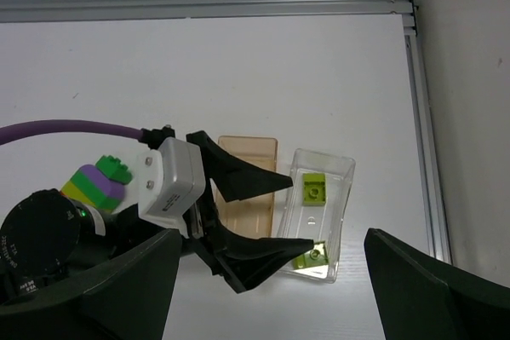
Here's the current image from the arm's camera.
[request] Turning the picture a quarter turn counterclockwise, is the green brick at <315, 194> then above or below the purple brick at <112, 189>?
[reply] Above.
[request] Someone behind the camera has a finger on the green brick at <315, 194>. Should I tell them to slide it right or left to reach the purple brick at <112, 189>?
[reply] Left.
